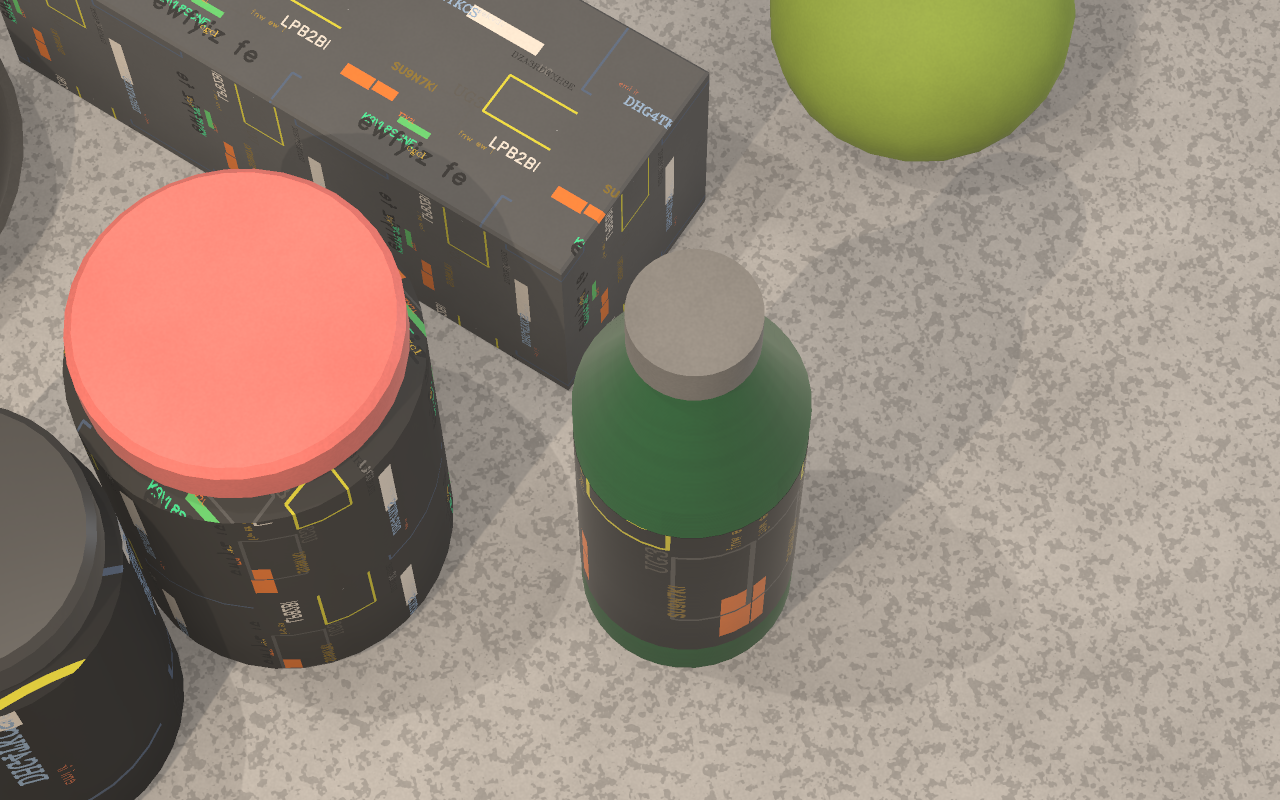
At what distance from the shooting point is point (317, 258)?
0.689m

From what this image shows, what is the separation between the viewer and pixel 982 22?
2.568ft

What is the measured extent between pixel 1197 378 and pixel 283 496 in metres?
0.267

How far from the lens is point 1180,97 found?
0.852 m

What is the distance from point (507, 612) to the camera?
79.2 cm

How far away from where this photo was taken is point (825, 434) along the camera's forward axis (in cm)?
81.2

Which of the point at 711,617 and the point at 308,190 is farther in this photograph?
the point at 711,617

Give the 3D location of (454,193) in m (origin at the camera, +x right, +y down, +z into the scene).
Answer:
(-0.046, -0.051, 0.759)

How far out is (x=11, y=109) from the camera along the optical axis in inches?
31.94

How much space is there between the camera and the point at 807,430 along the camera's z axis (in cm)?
69.2

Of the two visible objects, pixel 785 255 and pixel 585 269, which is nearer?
pixel 585 269

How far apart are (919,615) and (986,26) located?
15.3cm

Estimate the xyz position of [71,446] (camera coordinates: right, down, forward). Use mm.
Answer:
(-151, 12, 811)

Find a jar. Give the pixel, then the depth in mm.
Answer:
[262, 415], 674 mm

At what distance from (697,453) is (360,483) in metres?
0.078

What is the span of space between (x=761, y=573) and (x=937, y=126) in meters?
0.136

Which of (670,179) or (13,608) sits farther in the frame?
(670,179)

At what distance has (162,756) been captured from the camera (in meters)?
0.766
